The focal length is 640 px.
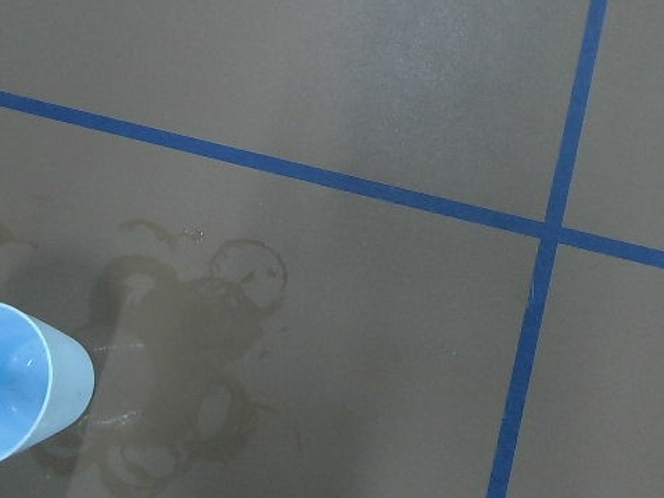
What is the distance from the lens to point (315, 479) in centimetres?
35.9

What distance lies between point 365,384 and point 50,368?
0.555ft

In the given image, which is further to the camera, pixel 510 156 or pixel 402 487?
pixel 510 156

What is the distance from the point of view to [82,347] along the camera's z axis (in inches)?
14.58

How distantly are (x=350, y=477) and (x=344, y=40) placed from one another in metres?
0.264

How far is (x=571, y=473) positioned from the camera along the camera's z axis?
36.0cm

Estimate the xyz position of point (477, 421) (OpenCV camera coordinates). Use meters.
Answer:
(0.081, 0.096, 0.365)

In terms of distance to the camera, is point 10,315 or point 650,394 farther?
point 650,394

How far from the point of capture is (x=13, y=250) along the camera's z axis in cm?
38.2

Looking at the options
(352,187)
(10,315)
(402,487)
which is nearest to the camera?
(10,315)

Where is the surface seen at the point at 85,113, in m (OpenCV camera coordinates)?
(-0.158, -0.087, 0.398)

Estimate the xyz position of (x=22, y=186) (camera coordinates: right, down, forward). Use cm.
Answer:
(-19.4, -3.9, 38.9)

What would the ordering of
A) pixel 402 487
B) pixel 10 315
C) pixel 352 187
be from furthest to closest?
pixel 352 187 → pixel 402 487 → pixel 10 315

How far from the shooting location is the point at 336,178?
0.390 meters

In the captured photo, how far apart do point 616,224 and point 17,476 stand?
1.233ft

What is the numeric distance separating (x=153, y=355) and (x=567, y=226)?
0.836 ft

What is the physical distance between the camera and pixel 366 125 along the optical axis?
39.6 centimetres

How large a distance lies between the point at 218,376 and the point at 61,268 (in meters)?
0.117

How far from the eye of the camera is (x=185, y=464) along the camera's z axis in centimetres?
36.0

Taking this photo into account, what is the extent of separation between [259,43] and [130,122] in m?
0.097

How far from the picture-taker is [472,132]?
1.296 ft

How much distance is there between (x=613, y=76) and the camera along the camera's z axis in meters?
0.402

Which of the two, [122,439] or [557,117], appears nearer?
[122,439]
